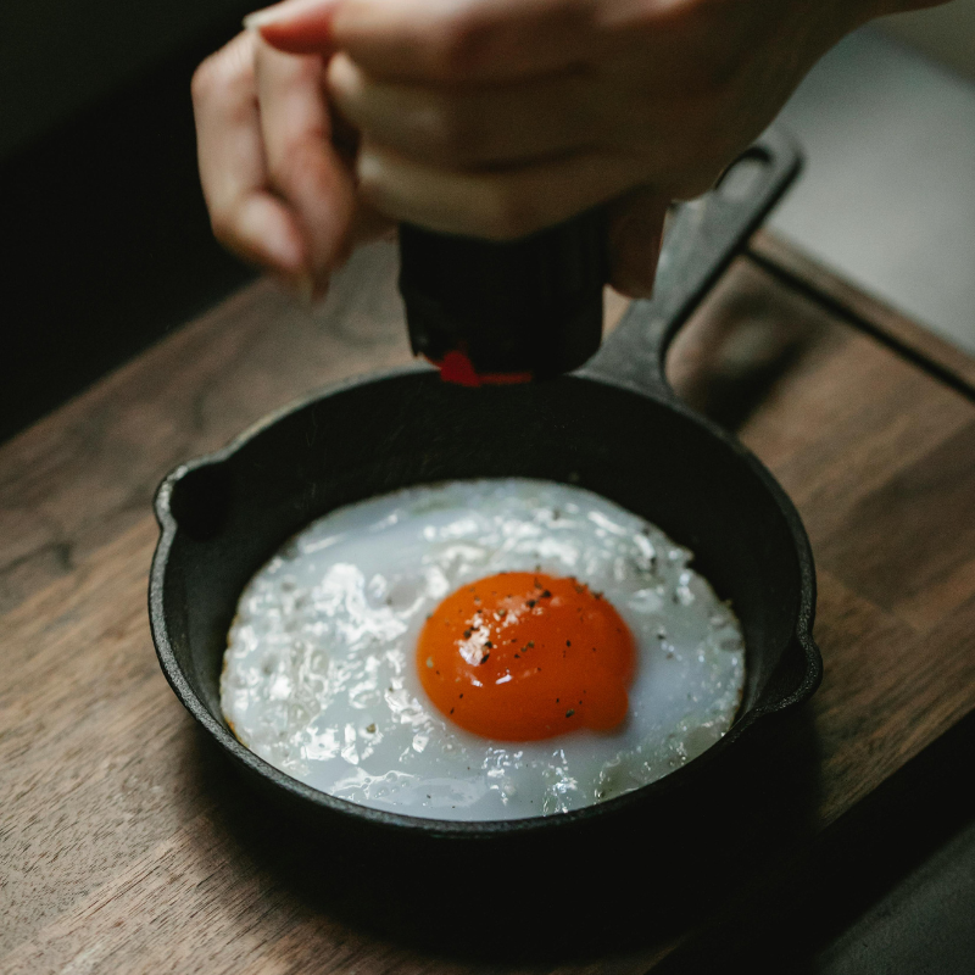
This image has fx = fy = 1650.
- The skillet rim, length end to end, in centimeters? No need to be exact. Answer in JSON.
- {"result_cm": 15}
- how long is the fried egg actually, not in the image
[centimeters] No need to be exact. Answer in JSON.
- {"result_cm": 13}
